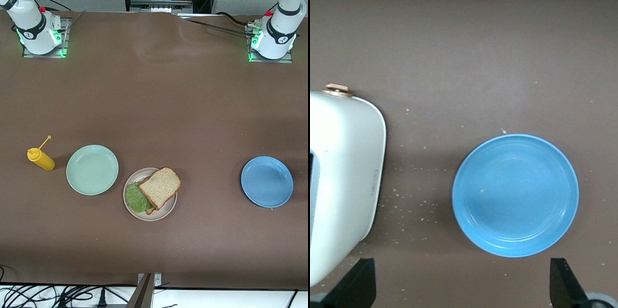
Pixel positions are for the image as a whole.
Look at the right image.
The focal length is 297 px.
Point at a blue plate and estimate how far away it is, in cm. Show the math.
Location: (515, 195)
Opposite edges: (452, 195), (578, 195)
Span in pixels = 578 − 452 = 126 px
Real span ≈ 19.7 cm
Distance from the camera = focal length × real span ÷ span in pixels = 297 × 19.7 ÷ 126 = 46.4 cm
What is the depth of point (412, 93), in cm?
45.9
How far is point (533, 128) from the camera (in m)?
0.477
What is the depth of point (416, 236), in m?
0.487
